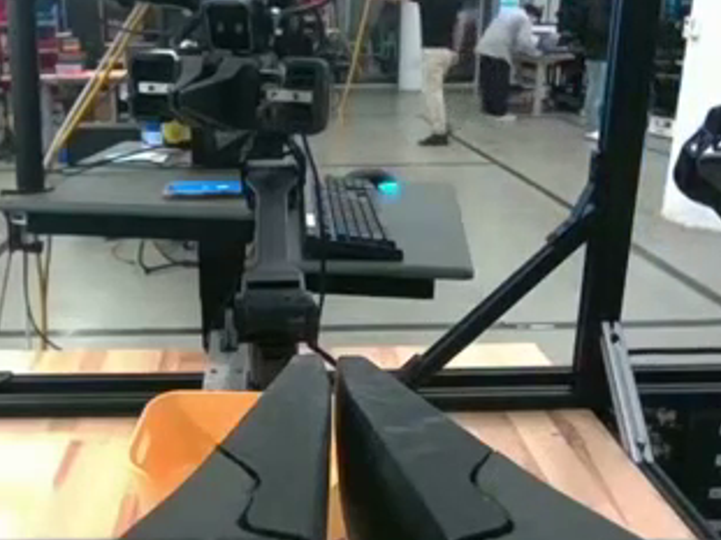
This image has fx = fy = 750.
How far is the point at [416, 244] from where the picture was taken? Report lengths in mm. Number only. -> 1183
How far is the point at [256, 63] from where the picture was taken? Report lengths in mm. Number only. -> 571
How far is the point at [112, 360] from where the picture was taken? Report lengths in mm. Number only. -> 812
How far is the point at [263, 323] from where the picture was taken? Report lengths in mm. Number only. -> 681
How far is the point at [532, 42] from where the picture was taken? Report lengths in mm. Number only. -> 4602
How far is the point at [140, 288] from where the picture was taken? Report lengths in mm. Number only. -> 2844
